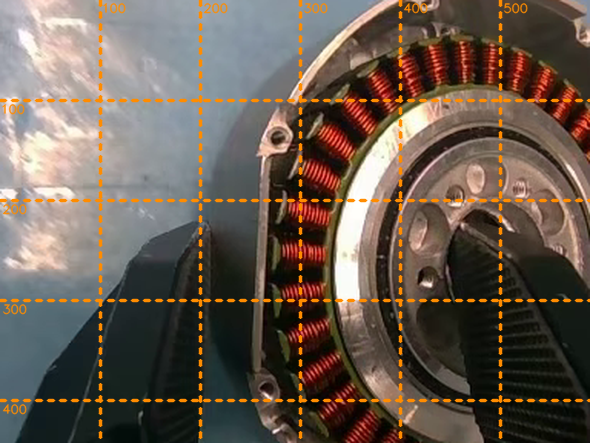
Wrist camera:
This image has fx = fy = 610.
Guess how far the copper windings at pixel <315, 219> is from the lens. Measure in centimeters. 10 cm
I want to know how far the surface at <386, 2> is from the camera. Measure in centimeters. 10 cm
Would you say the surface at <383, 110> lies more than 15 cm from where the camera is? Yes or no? No
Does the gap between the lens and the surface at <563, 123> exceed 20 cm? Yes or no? No
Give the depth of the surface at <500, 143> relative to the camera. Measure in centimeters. 11 cm
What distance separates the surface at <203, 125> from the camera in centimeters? 12 cm
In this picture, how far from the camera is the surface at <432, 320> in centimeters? 11 cm
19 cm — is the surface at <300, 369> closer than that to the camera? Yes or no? Yes
